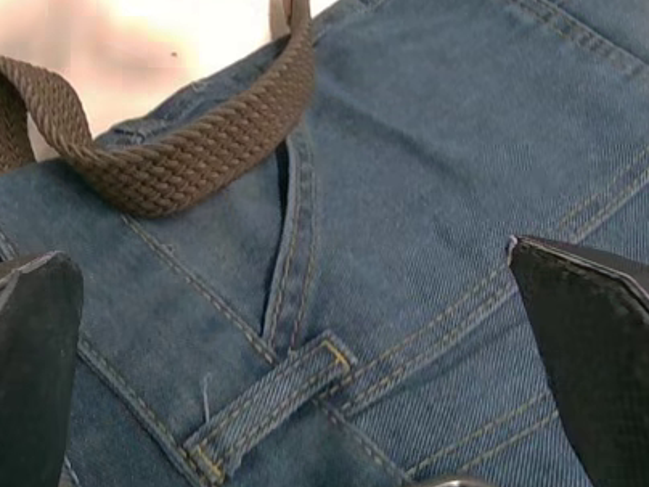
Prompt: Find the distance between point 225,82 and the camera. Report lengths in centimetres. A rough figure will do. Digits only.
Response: 25

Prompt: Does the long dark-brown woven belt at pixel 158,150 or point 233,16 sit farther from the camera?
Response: point 233,16

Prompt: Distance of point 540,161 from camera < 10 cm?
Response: no

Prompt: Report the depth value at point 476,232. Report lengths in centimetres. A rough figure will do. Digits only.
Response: 21

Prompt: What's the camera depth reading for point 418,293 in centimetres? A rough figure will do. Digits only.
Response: 19

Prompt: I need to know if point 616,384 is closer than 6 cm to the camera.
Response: no

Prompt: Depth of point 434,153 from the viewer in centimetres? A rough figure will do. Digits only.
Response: 23

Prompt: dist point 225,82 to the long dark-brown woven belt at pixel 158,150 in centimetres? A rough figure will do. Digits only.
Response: 7

